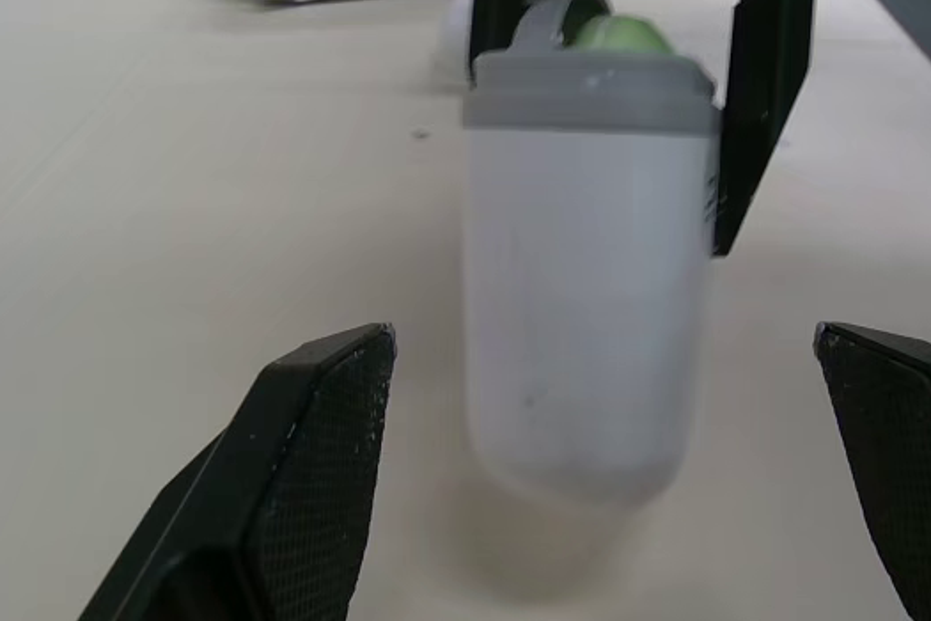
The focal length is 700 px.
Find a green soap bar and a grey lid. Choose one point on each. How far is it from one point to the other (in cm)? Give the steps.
Green soap bar: at (605, 32), depth ≈ 12.0 cm
Grey lid: at (534, 86), depth ≈ 10.9 cm
Difference across the image ≈ 1.8 cm
Depth difference = 12.0 − 10.9 = 1.1 cm
Distance = √(difference across the image² + depth difference²) = √(1.8² + 1.1²) = 2.1 cm
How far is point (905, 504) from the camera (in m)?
0.079
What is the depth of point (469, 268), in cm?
12.3
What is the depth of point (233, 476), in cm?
6.3
